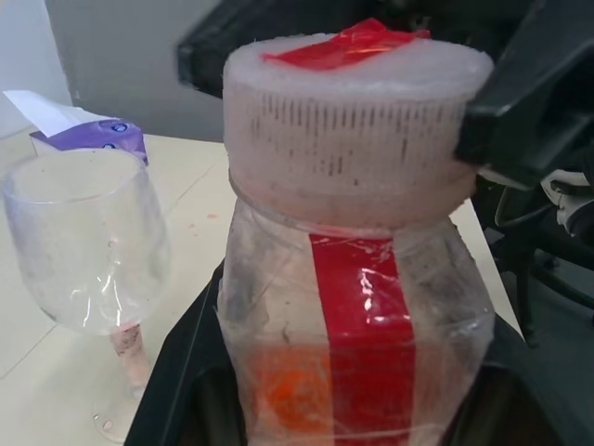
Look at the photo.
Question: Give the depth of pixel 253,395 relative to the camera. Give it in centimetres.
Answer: Pixel 253,395 sits 6.0 cm from the camera.

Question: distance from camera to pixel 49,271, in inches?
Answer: Pixel 49,271 lies at roughly 6.7 in from the camera.

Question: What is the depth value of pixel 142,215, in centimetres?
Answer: Looking through the camera, pixel 142,215 is about 18.8 cm away.

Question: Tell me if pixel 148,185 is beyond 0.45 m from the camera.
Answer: No.

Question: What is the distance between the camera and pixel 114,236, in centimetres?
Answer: Pixel 114,236 is at a depth of 17.5 cm.

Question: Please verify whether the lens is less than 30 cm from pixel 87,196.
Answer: Yes.

